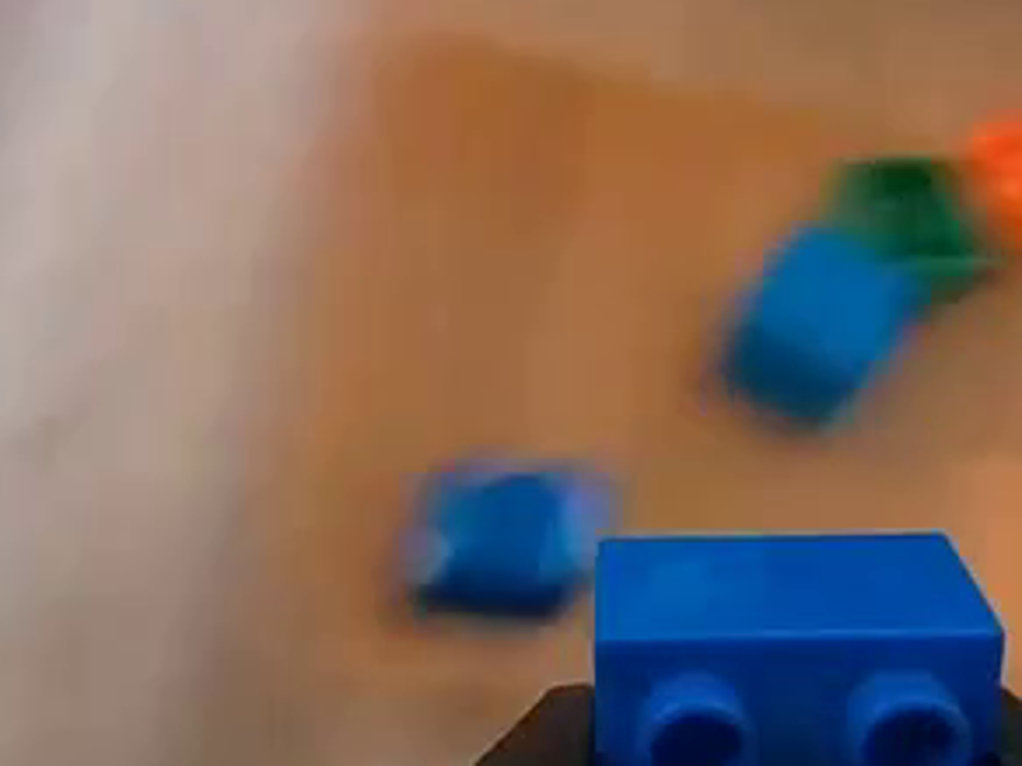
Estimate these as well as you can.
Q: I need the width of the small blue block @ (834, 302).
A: That'd be about 34 mm.
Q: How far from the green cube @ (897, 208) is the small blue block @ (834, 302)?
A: approx 50 mm
